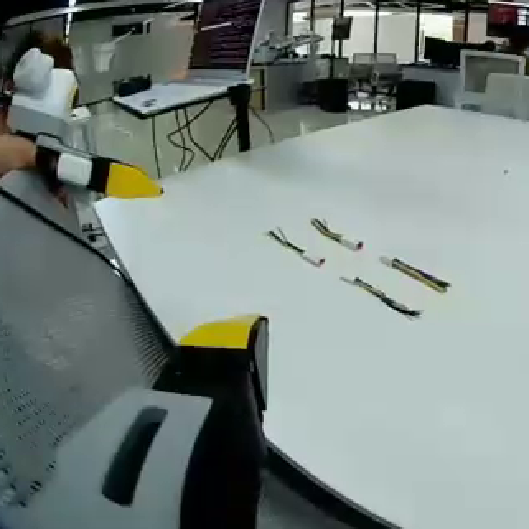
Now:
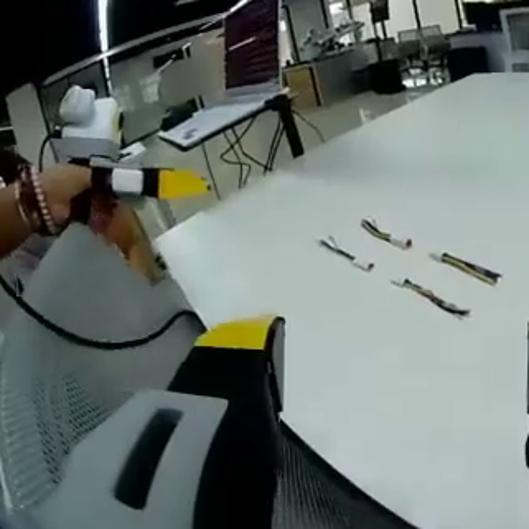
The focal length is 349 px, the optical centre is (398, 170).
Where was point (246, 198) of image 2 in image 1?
[191, 183]
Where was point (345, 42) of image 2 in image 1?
[300, 52]
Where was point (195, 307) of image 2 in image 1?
[134, 280]
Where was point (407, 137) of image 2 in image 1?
[359, 151]
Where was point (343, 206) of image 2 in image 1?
[293, 204]
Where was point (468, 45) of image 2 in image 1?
[420, 78]
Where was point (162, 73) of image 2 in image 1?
[118, 43]
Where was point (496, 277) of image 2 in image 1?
[445, 286]
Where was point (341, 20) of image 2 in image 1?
[302, 30]
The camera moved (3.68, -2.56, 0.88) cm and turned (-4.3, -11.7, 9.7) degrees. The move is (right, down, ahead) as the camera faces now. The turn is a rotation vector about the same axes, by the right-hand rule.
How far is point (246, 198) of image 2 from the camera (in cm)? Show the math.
Same point in image 1: (191, 183)
Lens distortion: too large to triangulate
Estimated depth: about 61.2 cm
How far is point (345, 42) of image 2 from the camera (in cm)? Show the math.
Same point in image 1: (300, 52)
Lens distortion: too large to triangulate
Estimated depth: about 569.9 cm
